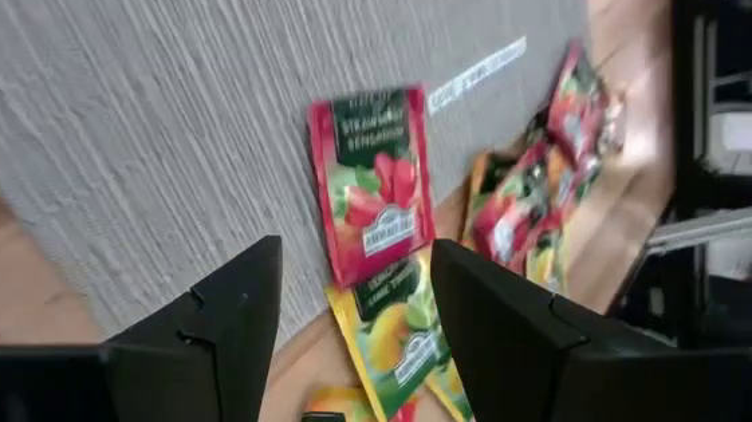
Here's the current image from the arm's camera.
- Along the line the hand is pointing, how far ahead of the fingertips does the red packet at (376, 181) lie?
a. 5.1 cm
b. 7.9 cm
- b.
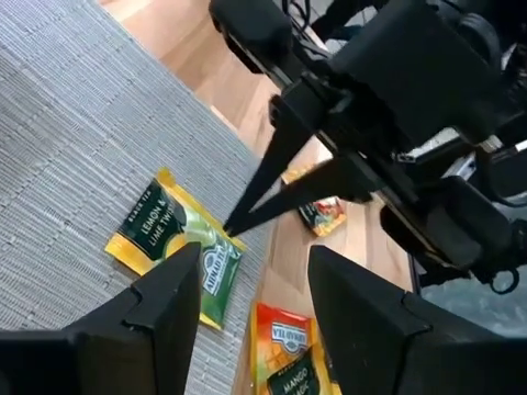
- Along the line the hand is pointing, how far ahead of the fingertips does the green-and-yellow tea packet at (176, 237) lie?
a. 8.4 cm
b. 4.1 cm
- a.
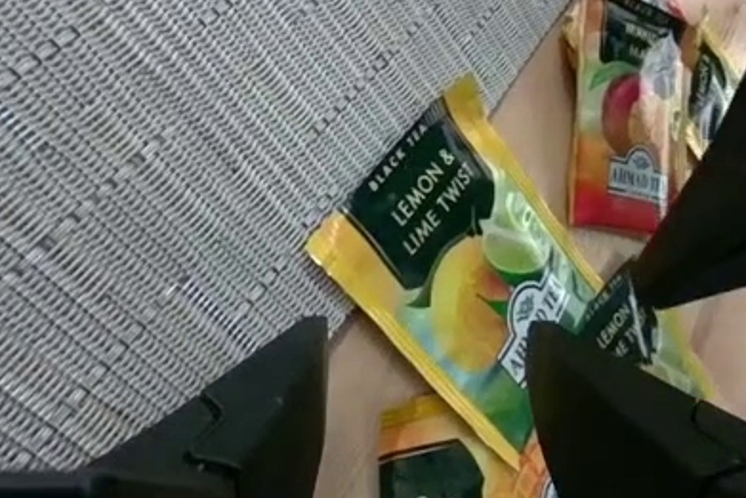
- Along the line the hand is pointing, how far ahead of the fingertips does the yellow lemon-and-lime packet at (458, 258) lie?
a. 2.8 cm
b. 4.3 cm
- b.
